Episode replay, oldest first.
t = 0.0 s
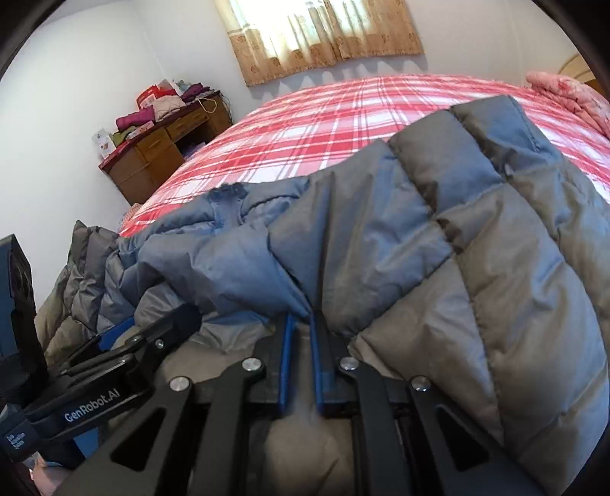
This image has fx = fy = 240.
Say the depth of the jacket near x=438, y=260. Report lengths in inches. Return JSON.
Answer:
{"estimate_in": 3.6}
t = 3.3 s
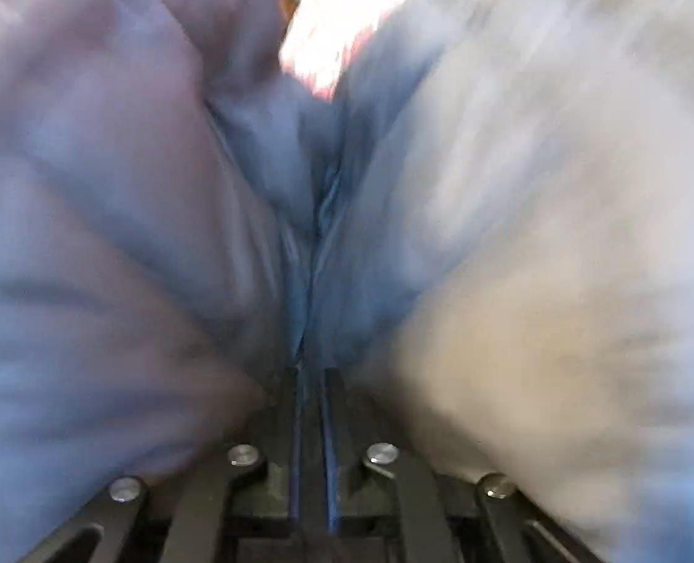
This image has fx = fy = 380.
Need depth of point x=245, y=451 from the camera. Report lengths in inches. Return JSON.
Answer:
{"estimate_in": 2.9}
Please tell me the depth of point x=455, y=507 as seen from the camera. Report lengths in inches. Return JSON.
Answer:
{"estimate_in": 2.5}
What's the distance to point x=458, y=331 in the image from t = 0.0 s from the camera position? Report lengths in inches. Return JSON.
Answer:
{"estimate_in": 2.7}
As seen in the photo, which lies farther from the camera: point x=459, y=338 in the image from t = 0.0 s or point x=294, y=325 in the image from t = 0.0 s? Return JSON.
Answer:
{"estimate": "point x=294, y=325 in the image from t = 0.0 s"}
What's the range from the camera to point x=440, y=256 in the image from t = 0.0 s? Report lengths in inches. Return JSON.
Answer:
{"estimate_in": 3.6}
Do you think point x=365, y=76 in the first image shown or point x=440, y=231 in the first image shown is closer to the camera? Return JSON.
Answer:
{"estimate": "point x=440, y=231 in the first image shown"}
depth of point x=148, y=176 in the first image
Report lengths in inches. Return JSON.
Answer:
{"estimate_in": 48.2}
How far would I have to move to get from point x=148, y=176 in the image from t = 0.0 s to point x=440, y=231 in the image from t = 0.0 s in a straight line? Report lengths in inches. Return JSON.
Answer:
{"estimate_in": 64.0}
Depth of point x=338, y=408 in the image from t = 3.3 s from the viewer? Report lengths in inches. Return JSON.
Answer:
{"estimate_in": 3.6}
